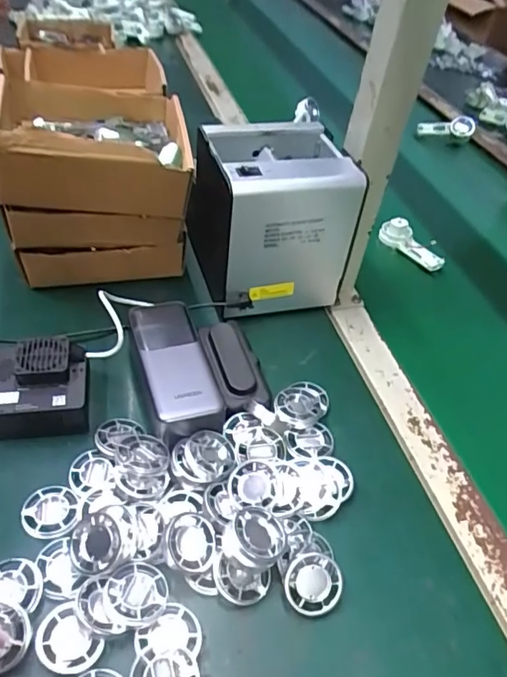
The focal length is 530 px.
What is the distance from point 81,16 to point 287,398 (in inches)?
35.63

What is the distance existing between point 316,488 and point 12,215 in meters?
0.346

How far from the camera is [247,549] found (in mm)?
333

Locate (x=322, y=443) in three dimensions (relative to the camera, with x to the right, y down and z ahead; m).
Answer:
(0.056, 0.087, 0.434)

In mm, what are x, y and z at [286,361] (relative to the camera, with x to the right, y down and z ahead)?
(31, 22, 502)

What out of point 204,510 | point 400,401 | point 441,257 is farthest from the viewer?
point 441,257

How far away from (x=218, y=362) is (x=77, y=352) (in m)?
0.118

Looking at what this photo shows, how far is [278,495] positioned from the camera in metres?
0.372

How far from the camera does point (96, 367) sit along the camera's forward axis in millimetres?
468

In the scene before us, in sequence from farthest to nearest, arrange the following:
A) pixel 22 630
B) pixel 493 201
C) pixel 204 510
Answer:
pixel 493 201 → pixel 204 510 → pixel 22 630

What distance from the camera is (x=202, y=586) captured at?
340mm

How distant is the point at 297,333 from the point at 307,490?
19.0 cm

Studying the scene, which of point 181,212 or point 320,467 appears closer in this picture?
point 320,467

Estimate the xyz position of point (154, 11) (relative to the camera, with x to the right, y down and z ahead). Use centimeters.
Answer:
(-20.2, -66.0, 110.4)

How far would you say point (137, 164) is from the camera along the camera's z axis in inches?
17.60

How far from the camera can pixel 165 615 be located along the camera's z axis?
1.055ft

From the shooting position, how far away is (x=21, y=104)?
21.24 inches

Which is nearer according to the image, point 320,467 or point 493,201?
point 320,467

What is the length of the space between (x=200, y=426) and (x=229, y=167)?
219 mm

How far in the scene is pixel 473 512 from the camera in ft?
1.352

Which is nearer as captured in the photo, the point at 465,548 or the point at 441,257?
the point at 465,548

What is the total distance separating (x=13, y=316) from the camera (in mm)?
518

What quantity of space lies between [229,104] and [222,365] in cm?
70.4
